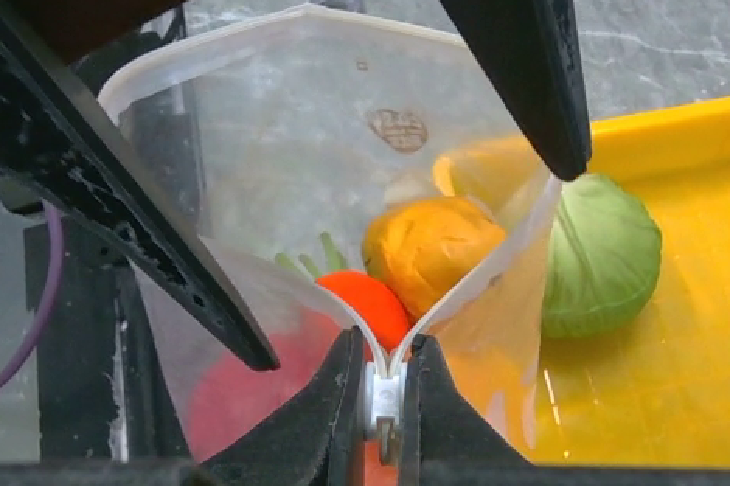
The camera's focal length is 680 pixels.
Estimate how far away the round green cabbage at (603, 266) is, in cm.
38.1
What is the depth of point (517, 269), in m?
0.17
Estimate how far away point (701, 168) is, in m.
0.46
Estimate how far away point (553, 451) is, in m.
0.40
